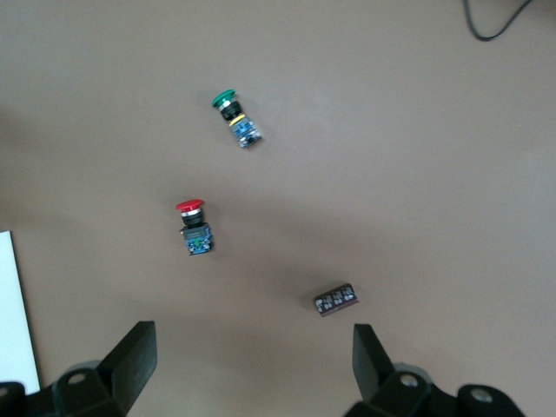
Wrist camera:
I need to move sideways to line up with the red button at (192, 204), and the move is 0.11m left.
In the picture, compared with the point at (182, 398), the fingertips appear higher.
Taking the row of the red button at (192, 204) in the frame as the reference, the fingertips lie below it.
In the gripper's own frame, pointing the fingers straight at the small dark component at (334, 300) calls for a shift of 0.10m right and 0.12m down.
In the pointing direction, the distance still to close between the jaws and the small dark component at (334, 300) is 0.33m.
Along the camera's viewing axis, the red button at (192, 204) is 0.49m out.
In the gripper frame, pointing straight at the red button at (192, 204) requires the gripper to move up.
